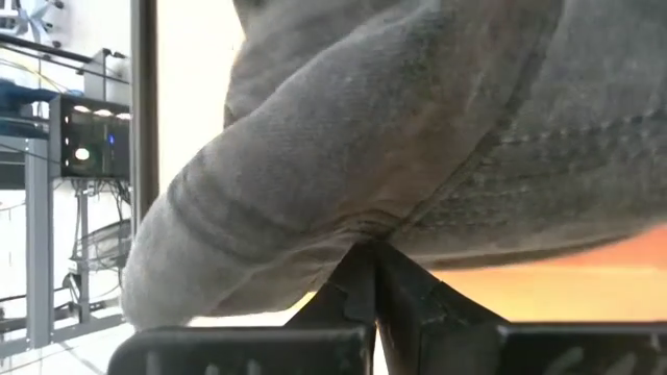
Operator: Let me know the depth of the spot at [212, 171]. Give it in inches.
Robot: Approximately 3.6 in.
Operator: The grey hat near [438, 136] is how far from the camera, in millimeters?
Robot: Approximately 90 mm.
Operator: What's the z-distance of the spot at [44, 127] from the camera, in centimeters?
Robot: Approximately 211.1 cm.
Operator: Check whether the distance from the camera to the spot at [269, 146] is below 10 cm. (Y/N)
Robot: Y.
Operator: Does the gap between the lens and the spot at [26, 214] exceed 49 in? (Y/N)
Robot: Y.
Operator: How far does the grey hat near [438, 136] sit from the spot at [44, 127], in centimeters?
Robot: Approximately 278.3 cm.
